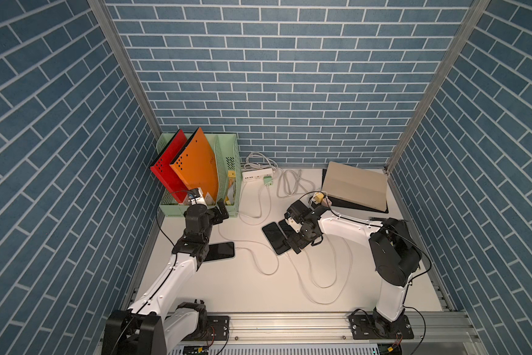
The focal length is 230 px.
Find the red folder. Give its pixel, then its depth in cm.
(162, 167), 84.0 cm
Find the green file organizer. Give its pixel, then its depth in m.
(164, 140), 1.002 m
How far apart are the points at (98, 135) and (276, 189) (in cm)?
73.2
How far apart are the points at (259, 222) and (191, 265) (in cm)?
47.0
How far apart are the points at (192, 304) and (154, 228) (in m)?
0.512
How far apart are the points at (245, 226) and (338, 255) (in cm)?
40.9
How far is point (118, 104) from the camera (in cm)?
81.6
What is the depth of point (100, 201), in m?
0.728
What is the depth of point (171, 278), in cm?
50.7
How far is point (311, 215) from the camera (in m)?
0.694
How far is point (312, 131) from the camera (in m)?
1.093
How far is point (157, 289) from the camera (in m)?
0.471
